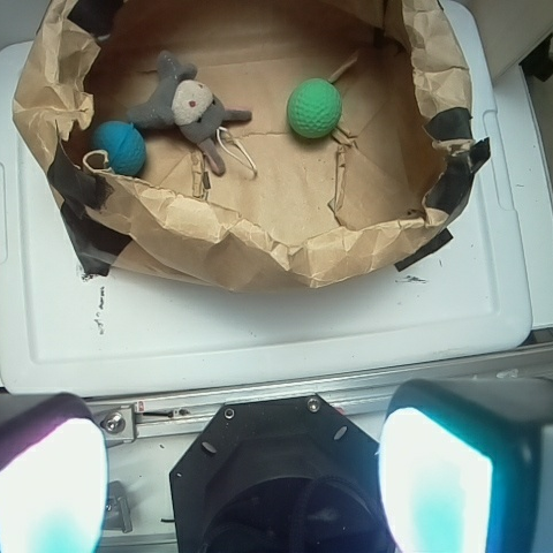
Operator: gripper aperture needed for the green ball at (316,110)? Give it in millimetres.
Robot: About 39 mm.
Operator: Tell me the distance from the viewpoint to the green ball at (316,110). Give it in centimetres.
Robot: Roughly 26.9 cm from the viewpoint.
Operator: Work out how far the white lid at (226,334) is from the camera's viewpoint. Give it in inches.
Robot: Depth: 10.9 in.
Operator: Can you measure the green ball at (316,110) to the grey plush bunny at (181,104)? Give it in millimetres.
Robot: Looks like 96 mm.
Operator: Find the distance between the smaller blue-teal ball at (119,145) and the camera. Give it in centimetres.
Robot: 26.5 cm or so.
